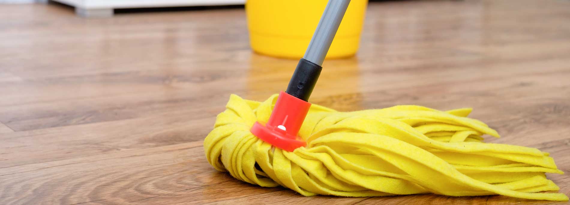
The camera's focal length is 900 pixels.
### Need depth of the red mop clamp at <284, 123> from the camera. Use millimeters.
995

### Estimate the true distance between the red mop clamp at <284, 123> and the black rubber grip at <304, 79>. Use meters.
0.054

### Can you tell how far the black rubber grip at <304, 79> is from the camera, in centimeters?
98.6

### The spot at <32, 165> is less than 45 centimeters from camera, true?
nope

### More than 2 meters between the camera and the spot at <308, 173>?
nope

